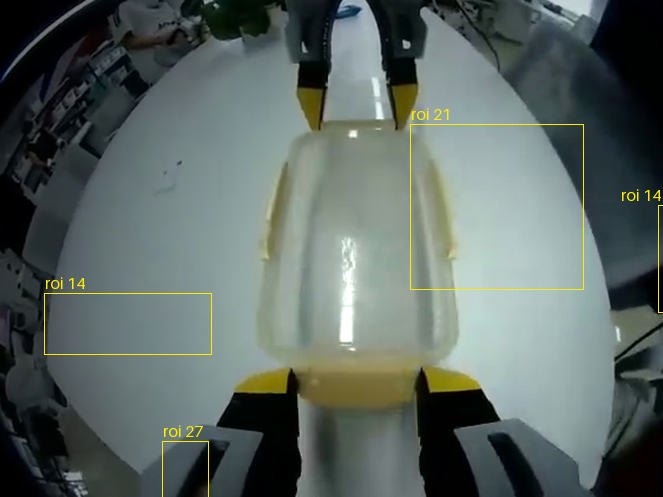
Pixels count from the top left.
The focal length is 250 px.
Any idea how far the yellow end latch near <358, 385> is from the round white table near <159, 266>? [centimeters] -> 29.8 cm
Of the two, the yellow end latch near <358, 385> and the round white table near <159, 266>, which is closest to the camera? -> the yellow end latch
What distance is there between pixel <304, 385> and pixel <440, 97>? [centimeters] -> 39.4 cm
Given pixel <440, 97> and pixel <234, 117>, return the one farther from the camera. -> pixel <234, 117>
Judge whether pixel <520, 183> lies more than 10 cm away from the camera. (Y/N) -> Y
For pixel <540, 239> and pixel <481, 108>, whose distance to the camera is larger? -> pixel <481, 108>
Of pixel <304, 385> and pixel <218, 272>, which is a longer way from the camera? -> pixel <218, 272>
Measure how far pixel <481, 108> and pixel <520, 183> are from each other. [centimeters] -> 14.8 cm
